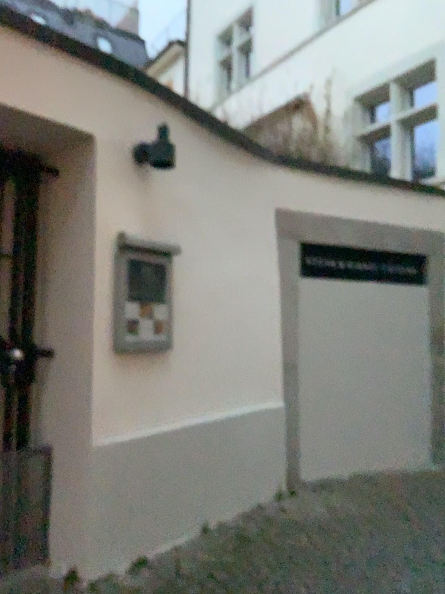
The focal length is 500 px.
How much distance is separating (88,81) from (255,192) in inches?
61.0

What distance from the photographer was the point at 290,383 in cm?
378

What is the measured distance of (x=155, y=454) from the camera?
8.51 ft

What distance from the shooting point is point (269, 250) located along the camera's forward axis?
3760 millimetres

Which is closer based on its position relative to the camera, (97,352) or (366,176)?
(97,352)

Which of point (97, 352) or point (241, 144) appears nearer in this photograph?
point (97, 352)

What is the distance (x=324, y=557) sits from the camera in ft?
8.90

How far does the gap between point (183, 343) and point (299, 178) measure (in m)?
1.82

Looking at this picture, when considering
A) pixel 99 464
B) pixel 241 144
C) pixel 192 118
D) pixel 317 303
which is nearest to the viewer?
pixel 99 464

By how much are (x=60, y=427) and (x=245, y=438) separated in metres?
1.25

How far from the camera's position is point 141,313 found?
8.34 feet

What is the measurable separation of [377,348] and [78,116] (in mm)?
3060

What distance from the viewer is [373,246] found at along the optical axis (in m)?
4.33

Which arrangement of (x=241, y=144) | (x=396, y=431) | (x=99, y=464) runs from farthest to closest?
(x=396, y=431) > (x=241, y=144) > (x=99, y=464)

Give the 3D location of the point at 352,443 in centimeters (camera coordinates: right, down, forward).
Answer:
(106, 124, 408)

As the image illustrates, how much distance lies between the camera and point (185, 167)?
301 cm

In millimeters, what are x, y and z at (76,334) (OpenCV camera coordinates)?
(-711, 214, 2459)

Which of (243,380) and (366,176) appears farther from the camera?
(366,176)

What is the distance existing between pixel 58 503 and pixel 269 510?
1.42 metres

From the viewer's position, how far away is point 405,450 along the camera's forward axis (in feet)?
14.2

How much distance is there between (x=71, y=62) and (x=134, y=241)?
88 cm

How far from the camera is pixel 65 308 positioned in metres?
2.57

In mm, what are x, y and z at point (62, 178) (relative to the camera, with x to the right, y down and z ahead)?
(-844, -593, 2662)
